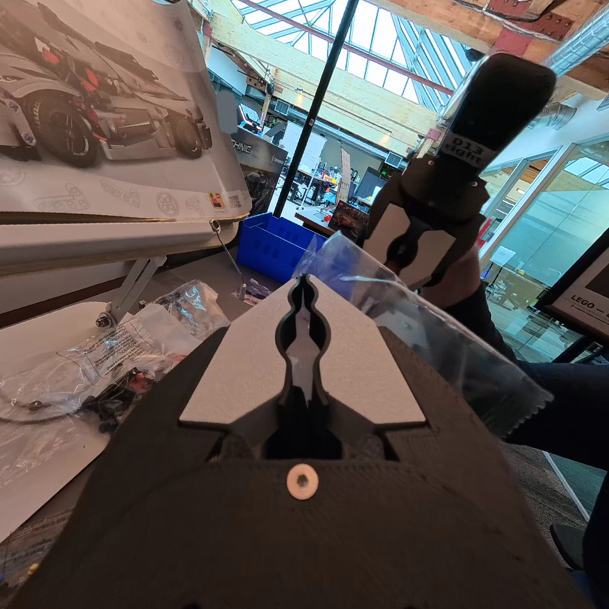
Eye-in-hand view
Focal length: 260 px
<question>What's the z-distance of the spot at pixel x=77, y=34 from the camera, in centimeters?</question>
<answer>16.2</answer>
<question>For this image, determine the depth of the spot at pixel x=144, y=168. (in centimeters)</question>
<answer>18.8</answer>
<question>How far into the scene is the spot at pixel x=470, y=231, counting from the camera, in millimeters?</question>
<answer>215</answer>
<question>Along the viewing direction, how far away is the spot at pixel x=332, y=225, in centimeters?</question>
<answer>182.6</answer>
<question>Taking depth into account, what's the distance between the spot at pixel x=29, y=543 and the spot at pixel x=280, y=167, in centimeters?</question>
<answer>75.5</answer>
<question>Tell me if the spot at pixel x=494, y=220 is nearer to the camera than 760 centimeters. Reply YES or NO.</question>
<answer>YES</answer>
